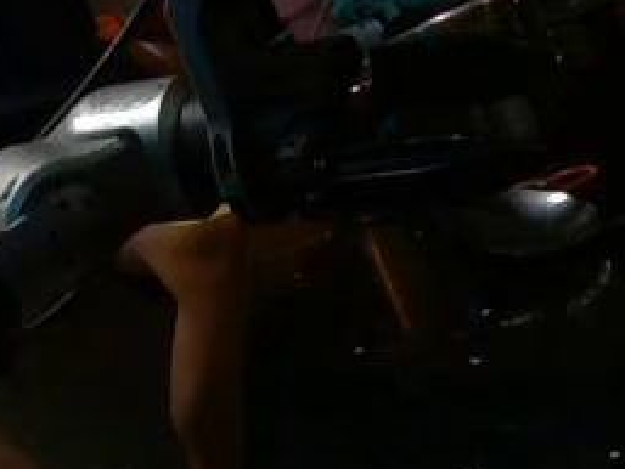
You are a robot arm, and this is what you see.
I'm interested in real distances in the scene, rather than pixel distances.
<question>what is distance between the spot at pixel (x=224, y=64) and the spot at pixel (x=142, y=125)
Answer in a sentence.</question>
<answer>The actual distance between the spot at pixel (x=224, y=64) and the spot at pixel (x=142, y=125) is close to 2.1 in.</answer>
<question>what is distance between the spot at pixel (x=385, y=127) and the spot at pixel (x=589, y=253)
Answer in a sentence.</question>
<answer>The actual distance between the spot at pixel (x=385, y=127) and the spot at pixel (x=589, y=253) is close to 3.5 in.</answer>
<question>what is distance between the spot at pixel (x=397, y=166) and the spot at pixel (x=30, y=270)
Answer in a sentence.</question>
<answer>The actual distance between the spot at pixel (x=397, y=166) and the spot at pixel (x=30, y=270) is close to 5.7 in.</answer>
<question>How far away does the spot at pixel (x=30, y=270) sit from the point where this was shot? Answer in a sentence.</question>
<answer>Measured from the camera, the spot at pixel (x=30, y=270) is 14.8 in away.</answer>
